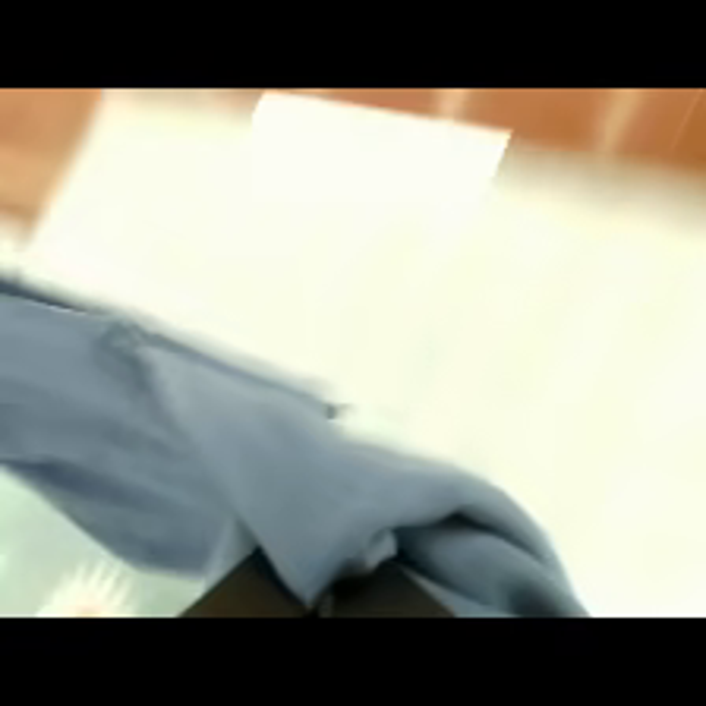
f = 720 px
Compute the depth of the point at (345, 285) in camera coordinates. Use centimetres. Reply in plain English.
Answer:
Somewhere near 67.8cm.
Find the distance between the point at (565, 184) and the point at (543, 269). Use centimetres. Reply in plain English.
Answer:
The distance is about 8.7cm.
depth of the point at (543, 269)
Use centimetres. Reply in plain English.
Answer:
I'd say 60.4cm.
What's the distance to the point at (616, 398) from the camera position (centimetres)? Reply in plain English.
Answer:
Somewhere near 54.9cm.
Could you estimate how far the point at (269, 269) is from the camera (centimetres)? Reply in plain English.
Answer:
Somewhere near 72.5cm.
